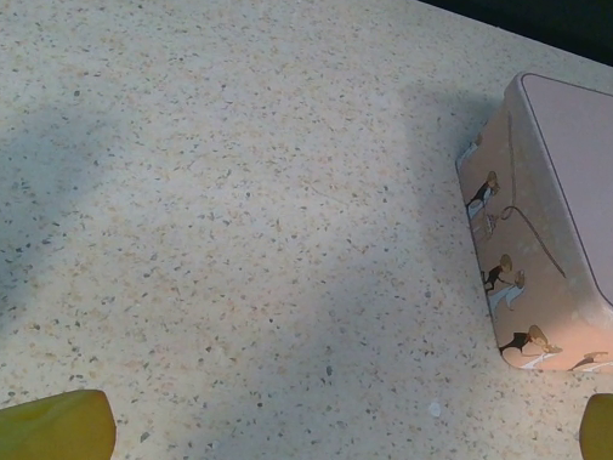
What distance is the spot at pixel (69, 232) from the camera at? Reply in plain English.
I'd estimate 26.1 centimetres.

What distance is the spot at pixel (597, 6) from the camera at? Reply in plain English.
I'd estimate 51.4 centimetres.

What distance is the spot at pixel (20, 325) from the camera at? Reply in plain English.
I'd estimate 22.9 centimetres.

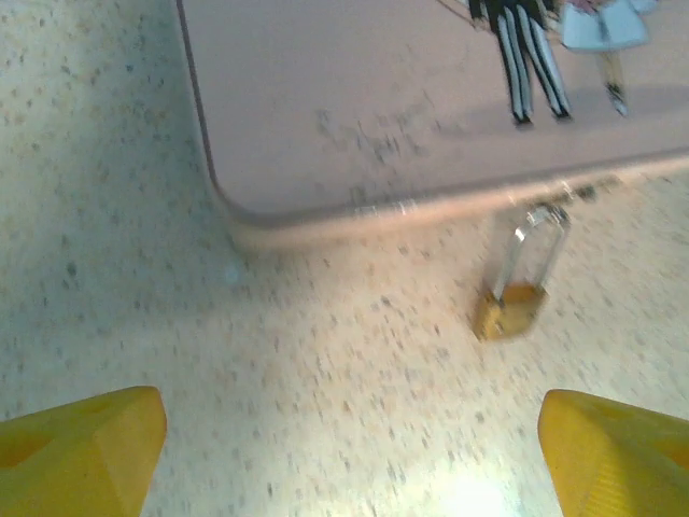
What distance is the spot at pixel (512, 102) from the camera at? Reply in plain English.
I'd estimate 12.7 centimetres.

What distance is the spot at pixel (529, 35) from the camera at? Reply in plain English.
I'd estimate 13.1 centimetres.

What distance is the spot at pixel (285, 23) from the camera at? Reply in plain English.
I'd estimate 11.2 centimetres.

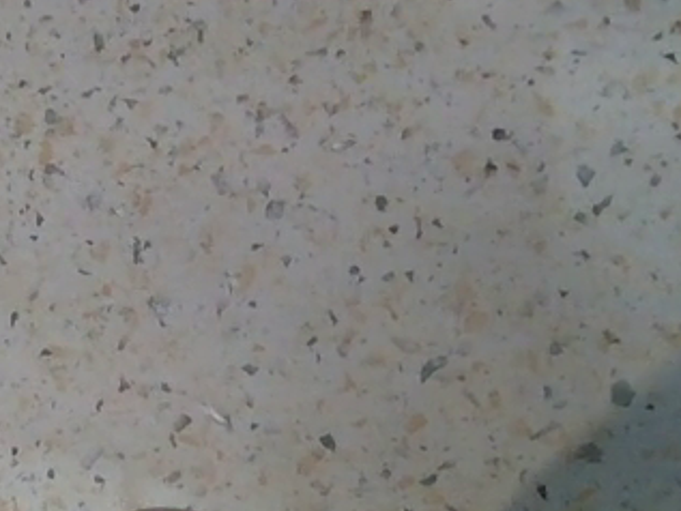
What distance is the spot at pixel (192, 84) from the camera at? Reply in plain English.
I'd estimate 14.5 centimetres.

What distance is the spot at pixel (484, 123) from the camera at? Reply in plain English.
I'd estimate 13.6 centimetres.

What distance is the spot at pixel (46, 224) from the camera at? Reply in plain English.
I'd estimate 15.0 centimetres.

